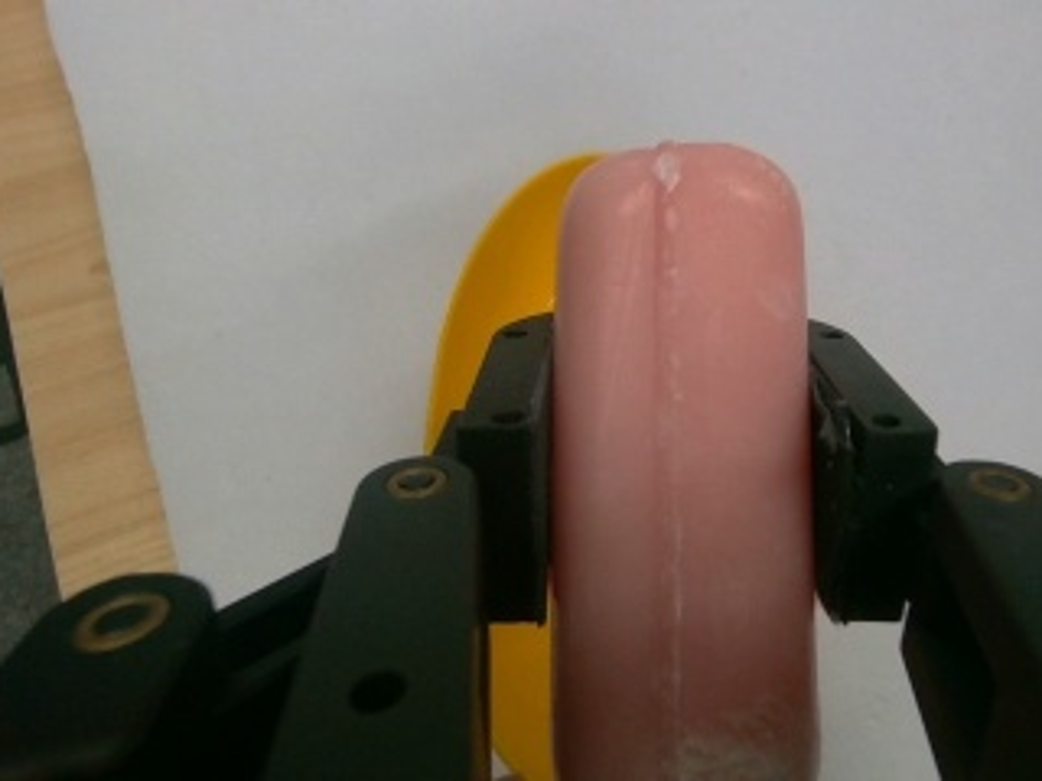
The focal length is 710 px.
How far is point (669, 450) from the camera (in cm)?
6.9
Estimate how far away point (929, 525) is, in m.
0.072
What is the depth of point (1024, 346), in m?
0.195
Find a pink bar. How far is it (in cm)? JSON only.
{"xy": [682, 356], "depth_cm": 7.0}
